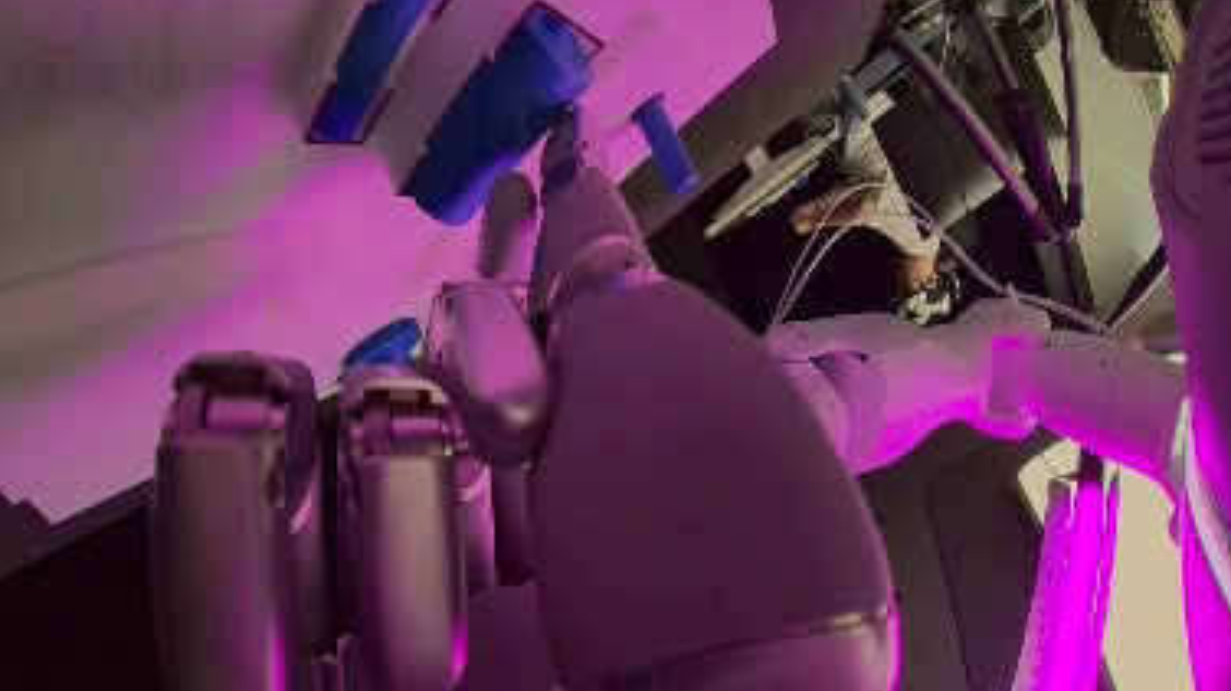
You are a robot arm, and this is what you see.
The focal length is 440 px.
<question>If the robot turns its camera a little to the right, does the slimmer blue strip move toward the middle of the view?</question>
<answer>no</answer>
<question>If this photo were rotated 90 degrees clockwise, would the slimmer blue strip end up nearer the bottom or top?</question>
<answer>top</answer>
